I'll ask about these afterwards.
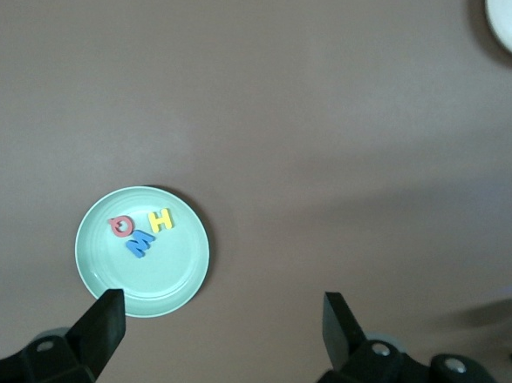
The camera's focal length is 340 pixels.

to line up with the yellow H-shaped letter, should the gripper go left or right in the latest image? left
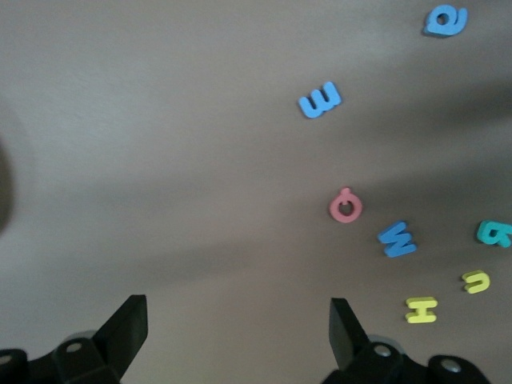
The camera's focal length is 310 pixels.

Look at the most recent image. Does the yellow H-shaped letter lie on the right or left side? right
